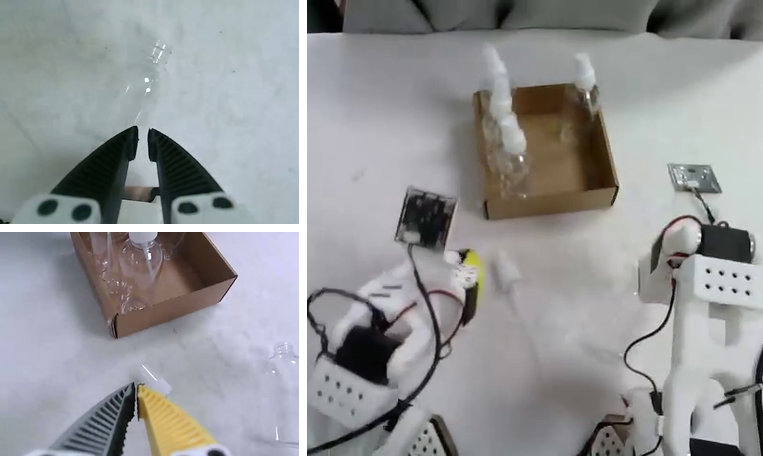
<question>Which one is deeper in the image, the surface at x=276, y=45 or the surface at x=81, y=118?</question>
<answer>Probably the surface at x=81, y=118.</answer>
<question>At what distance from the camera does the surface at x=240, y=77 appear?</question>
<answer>It's 18.3 cm away.</answer>
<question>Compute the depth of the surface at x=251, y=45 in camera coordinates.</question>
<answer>Depth: 17.4 cm.</answer>
